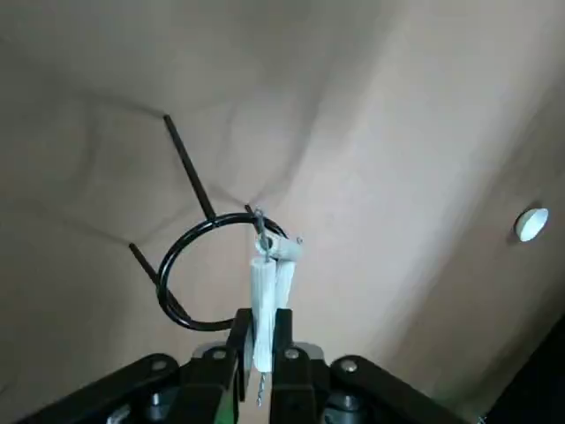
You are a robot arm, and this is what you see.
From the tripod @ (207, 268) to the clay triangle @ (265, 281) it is 22cm.
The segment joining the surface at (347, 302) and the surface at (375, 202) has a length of 16cm.
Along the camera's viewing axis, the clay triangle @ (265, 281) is 14cm out.
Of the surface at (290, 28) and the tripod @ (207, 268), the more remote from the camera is the tripod @ (207, 268).
